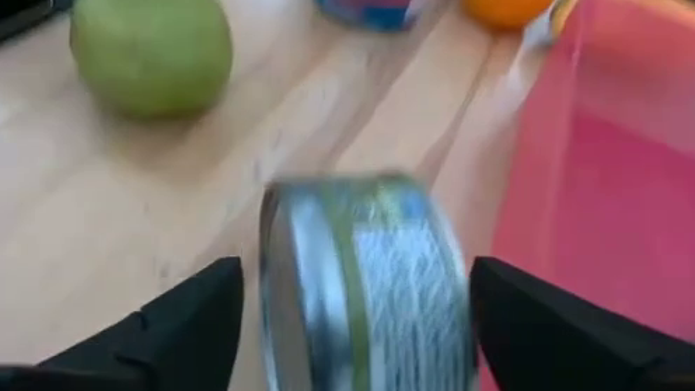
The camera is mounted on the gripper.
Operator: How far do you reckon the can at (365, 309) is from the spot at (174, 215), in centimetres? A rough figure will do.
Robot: Around 13 cm, point to point.
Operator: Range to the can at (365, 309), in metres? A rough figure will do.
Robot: 0.09 m or so.
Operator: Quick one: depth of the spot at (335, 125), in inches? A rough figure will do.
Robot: It's about 10 in away.
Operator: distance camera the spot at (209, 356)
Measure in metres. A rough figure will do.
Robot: Estimated at 0.08 m.
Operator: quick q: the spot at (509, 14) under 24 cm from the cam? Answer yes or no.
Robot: No.
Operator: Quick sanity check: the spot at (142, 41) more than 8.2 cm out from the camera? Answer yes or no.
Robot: Yes.
